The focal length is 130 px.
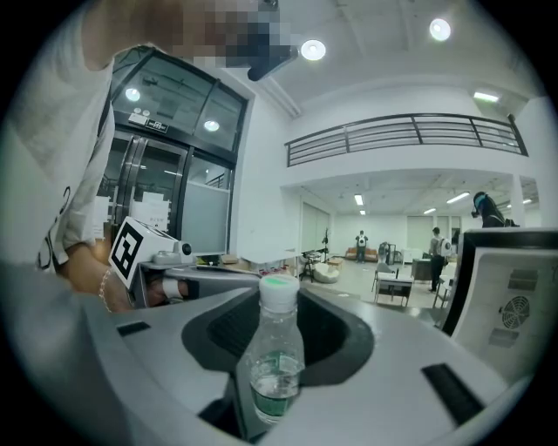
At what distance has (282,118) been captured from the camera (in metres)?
3.372

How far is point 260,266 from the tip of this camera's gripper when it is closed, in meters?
2.361

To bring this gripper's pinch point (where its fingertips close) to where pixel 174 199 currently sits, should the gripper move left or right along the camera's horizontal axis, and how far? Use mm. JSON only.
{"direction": "left", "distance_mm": 1670}

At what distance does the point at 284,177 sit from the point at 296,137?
138.4cm

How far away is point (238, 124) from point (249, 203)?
1981 mm

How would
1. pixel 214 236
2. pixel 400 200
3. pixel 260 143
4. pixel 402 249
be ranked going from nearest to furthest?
pixel 214 236
pixel 260 143
pixel 400 200
pixel 402 249

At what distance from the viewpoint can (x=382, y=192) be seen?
323.0 centimetres

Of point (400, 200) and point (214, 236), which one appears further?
point (400, 200)

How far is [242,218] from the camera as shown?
8.050 ft

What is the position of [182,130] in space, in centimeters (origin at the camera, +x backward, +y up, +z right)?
(-161.0, 158.7, -168.5)

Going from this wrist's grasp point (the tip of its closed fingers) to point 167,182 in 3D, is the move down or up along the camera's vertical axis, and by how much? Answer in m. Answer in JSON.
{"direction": "up", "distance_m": 0.690}

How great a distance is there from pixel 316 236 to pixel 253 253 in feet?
12.380

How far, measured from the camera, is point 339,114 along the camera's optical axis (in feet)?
8.606

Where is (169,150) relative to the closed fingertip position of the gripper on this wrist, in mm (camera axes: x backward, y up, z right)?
(-1420, 1220, -1777)

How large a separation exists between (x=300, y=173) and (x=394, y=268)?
6.035 m

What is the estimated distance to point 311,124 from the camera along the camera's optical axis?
310.7 centimetres

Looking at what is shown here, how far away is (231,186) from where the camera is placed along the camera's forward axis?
2538mm

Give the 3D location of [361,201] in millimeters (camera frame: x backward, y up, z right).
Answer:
(-3755, 701, 2516)

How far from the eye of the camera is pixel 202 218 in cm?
212.1

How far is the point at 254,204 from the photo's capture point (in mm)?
2675

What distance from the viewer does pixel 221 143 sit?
230.5 cm

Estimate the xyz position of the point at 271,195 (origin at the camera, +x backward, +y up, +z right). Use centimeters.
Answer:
(-310.1, 67.9, -25.4)

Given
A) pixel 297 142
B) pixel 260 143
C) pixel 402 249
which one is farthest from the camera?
pixel 402 249

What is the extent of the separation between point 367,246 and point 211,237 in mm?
7135

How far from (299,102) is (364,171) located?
302.9 centimetres

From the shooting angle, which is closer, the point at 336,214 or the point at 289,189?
the point at 289,189

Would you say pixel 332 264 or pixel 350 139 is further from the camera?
pixel 332 264
